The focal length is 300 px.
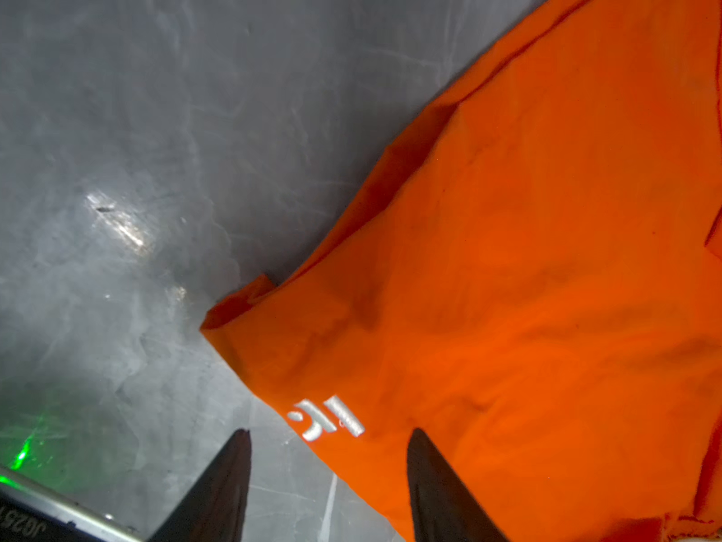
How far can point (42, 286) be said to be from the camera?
3.63 inches

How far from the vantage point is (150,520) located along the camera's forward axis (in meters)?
0.134

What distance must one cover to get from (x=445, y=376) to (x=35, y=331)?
0.554ft

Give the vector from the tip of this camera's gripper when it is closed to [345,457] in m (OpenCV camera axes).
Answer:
(0.002, 0.035, 0.056)

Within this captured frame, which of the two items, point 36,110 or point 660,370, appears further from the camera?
point 660,370

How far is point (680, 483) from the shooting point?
26.8 cm

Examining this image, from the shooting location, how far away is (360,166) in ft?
0.389

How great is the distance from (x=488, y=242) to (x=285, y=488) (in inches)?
6.10

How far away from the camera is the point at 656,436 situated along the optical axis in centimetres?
23.8

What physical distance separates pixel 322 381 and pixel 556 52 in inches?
6.05

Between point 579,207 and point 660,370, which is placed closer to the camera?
point 579,207

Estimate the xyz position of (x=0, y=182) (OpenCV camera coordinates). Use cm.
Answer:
(-10.9, -2.5, 8.1)

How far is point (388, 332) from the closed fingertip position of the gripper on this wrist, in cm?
5.4

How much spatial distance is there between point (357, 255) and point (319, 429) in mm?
75

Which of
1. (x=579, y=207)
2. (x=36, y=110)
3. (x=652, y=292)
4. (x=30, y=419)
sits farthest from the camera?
(x=652, y=292)

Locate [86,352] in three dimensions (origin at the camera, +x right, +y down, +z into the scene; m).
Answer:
(-0.102, 0.028, 0.103)

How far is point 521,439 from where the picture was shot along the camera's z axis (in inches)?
7.41

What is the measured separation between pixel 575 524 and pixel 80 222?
350 mm

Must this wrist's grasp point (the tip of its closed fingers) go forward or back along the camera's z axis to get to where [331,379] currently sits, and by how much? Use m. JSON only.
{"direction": "forward", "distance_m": 0.036}

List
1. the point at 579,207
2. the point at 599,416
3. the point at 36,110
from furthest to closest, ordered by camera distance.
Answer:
the point at 599,416
the point at 579,207
the point at 36,110

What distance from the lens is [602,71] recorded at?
0.135 m

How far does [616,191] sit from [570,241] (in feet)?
0.101

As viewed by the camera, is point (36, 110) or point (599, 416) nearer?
point (36, 110)

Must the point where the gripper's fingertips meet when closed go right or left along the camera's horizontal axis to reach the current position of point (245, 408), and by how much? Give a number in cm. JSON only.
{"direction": "left", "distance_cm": 4.3}

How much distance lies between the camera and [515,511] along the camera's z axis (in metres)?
0.214

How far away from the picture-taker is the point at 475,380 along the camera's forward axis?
162 mm

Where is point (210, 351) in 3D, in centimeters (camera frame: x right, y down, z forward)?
(-6.2, 3.1, 12.0)
